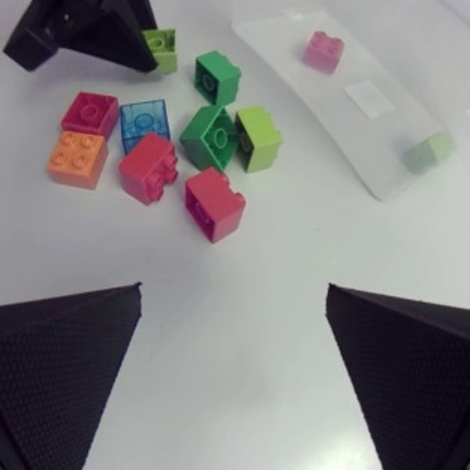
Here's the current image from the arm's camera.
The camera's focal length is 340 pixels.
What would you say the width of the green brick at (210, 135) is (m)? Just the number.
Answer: 0.037
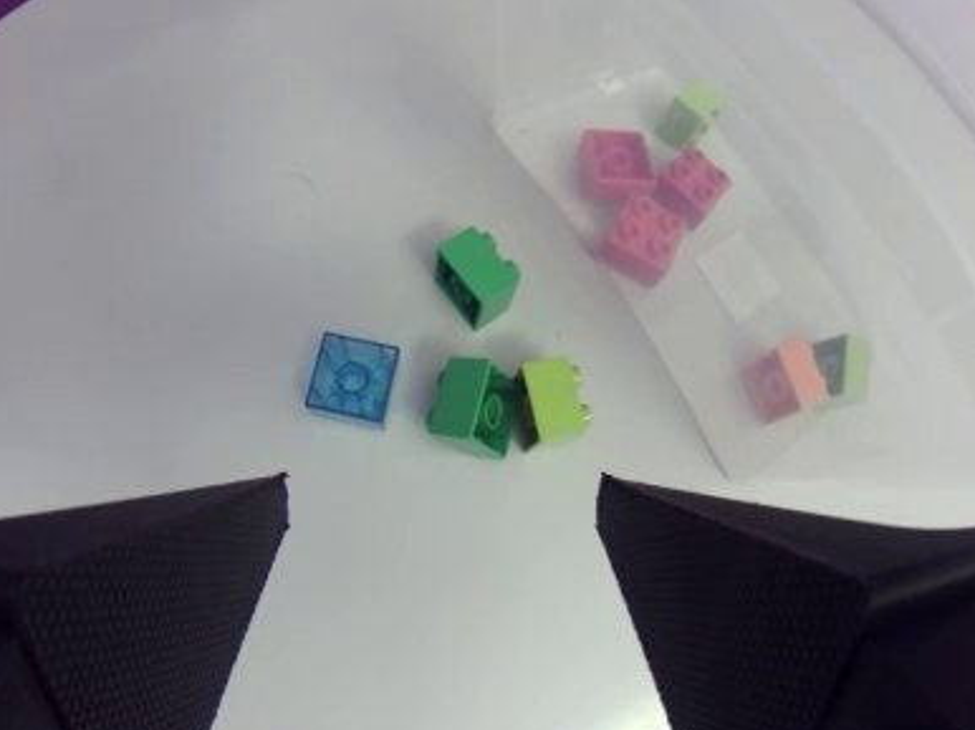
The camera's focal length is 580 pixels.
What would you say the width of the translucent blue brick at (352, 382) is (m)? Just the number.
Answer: 0.032
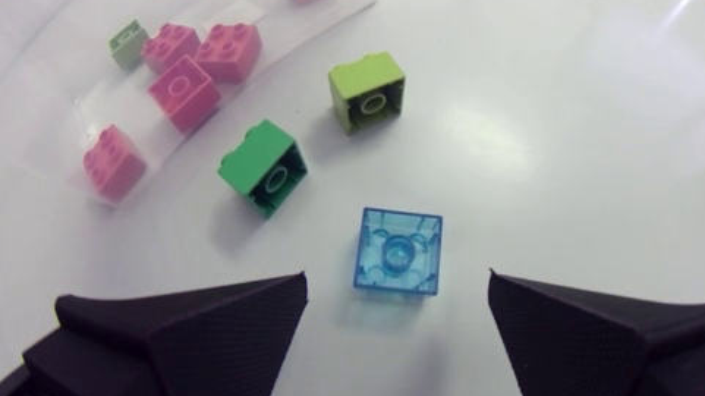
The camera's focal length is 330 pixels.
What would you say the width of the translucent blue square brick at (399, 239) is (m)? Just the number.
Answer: 0.031
